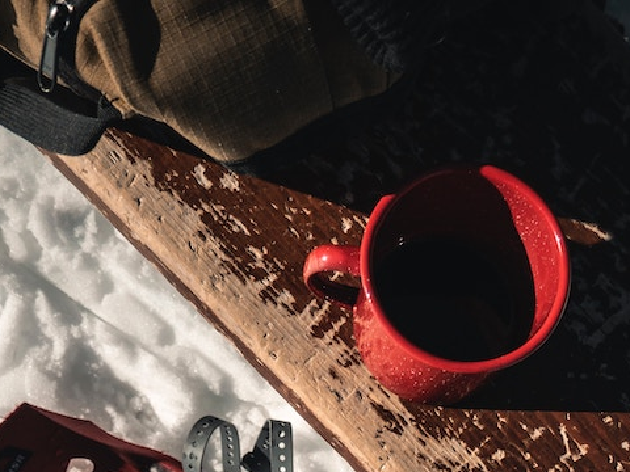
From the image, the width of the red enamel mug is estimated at 9.3cm.
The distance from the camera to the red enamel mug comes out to 41.5cm.
